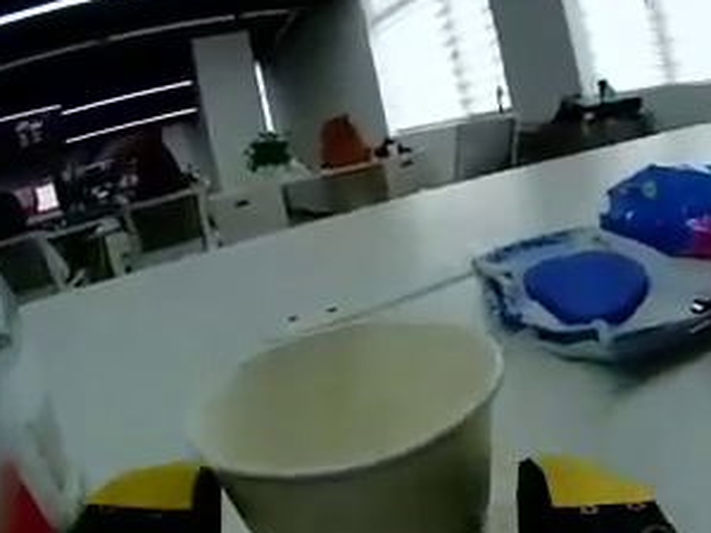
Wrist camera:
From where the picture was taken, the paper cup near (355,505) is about 8.1 cm away.
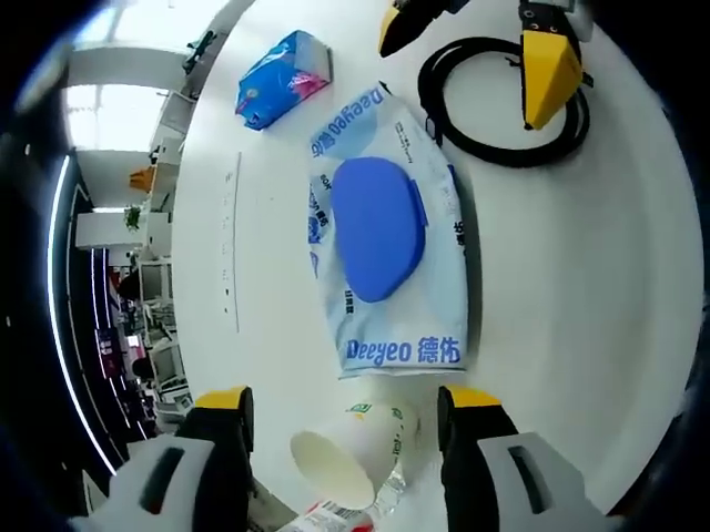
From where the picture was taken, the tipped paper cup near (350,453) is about 10.5 cm away.
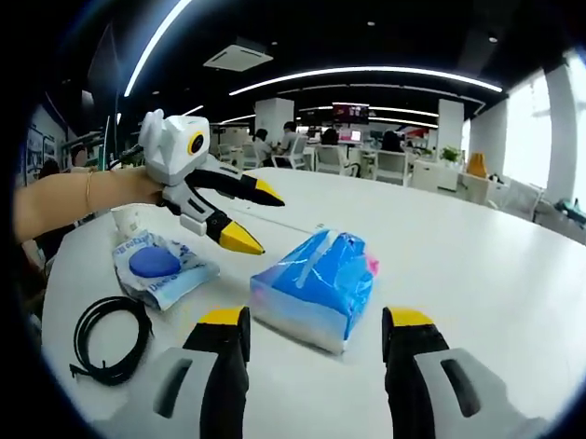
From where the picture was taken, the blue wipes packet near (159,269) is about 22.0 cm away.
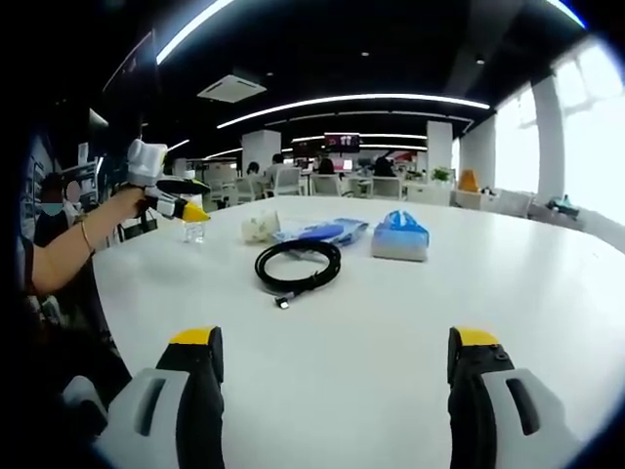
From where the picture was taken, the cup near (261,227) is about 42.8 cm away.
